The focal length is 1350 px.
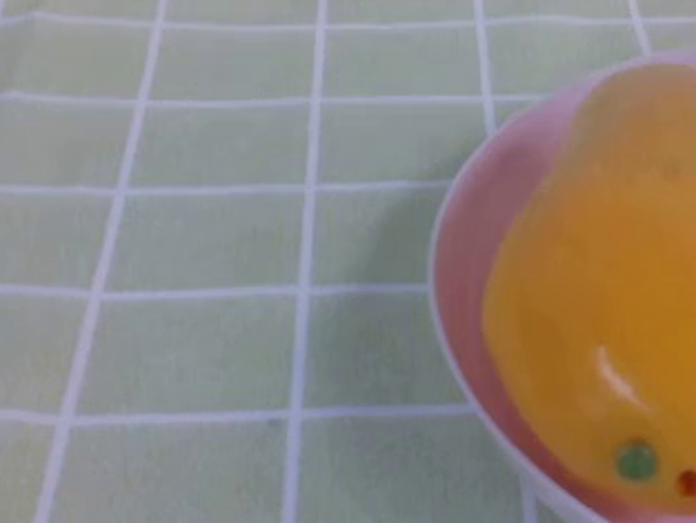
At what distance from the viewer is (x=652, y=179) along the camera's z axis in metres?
0.245

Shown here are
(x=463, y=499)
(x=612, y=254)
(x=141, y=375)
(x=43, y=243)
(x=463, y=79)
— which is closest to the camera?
(x=612, y=254)

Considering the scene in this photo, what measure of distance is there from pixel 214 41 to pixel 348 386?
0.149 meters

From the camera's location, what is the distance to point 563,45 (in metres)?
0.394

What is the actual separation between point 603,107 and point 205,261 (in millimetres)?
105

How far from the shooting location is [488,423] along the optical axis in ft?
0.845

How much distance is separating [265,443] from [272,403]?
11 millimetres

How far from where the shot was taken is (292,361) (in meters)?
0.300

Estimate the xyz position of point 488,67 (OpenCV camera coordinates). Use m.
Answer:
(0.040, -0.056, 0.386)

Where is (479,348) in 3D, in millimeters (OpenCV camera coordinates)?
(27, 18, 282)

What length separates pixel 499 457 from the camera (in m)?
0.275

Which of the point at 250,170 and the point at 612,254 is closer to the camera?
the point at 612,254

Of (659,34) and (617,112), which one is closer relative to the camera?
(617,112)

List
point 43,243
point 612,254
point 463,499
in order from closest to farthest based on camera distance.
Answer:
point 612,254
point 463,499
point 43,243

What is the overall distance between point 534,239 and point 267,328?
0.080 m

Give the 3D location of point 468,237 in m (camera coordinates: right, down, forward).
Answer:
(0.027, -0.006, 0.307)

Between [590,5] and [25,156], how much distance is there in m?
0.172

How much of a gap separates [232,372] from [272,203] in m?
0.060

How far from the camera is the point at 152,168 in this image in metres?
0.358

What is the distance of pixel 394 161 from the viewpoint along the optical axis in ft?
1.164

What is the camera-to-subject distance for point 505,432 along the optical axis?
262mm

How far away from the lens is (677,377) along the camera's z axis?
0.713 feet
